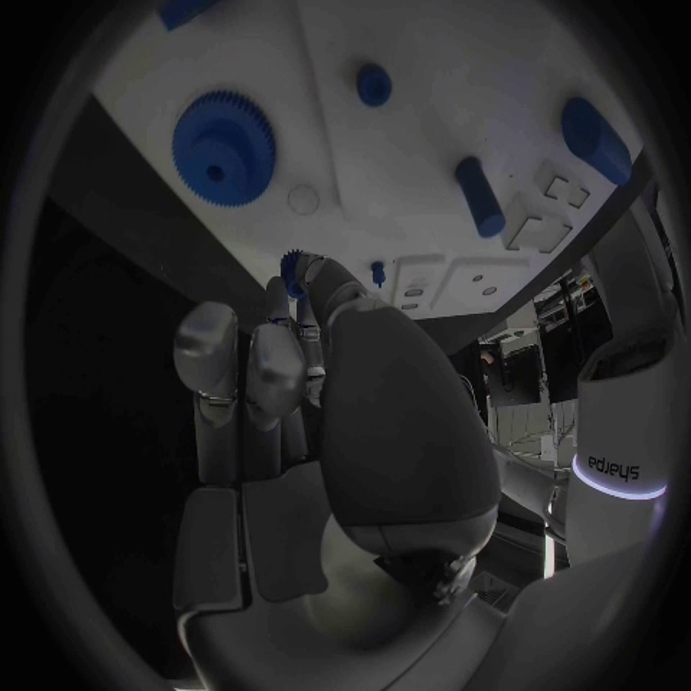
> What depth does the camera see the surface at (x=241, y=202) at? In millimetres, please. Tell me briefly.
From the viewpoint of this photo, the surface at (x=241, y=202) is 100 mm away.
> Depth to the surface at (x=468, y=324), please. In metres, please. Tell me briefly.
From where the picture was taken, the surface at (x=468, y=324) is about 0.383 m away.
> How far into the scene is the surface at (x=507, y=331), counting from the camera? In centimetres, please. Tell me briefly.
The estimated depth of the surface at (x=507, y=331) from the camera is 117.1 cm.
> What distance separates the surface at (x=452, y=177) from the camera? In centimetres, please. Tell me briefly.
From the lens, the surface at (x=452, y=177) is about 9.0 cm away.
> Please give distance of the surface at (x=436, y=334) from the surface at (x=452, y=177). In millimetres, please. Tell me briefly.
The surface at (x=436, y=334) and the surface at (x=452, y=177) sit about 390 mm from each other.
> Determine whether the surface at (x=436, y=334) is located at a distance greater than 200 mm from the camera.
yes
